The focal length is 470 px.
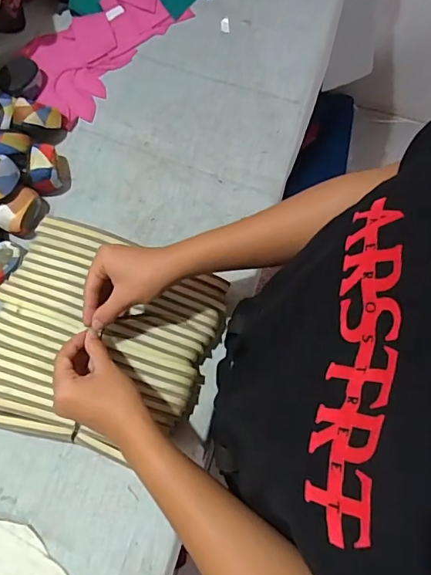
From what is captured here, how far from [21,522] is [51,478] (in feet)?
0.174

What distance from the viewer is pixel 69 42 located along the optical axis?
683mm

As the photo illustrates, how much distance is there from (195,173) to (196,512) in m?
0.421

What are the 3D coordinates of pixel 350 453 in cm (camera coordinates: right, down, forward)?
(5.5, 6.8, 20.0)

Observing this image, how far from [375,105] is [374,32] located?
0.901 ft

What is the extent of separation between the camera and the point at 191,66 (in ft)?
2.197

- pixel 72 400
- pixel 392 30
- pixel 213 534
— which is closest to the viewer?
pixel 213 534

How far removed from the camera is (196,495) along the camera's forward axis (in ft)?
1.247

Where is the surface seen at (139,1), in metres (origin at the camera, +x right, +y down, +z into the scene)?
(-0.115, -0.433, 0.681)

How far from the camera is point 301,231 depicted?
0.419m

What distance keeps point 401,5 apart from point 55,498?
1264mm

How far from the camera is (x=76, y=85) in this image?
66.0cm

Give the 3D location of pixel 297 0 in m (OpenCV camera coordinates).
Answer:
(0.123, -0.439, 0.700)

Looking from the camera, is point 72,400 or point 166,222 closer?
point 72,400

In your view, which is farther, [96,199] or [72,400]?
[96,199]

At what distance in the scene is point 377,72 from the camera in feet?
4.269

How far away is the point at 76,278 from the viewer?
51.0 cm

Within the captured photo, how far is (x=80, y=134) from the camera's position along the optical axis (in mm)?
650

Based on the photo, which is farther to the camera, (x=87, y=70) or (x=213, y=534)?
(x=87, y=70)

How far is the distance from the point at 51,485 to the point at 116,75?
1.821ft

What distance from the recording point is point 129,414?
1.364 ft

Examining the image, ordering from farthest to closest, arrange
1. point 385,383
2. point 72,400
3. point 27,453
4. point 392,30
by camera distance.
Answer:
point 392,30, point 27,453, point 72,400, point 385,383

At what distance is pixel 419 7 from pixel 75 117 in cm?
95.4
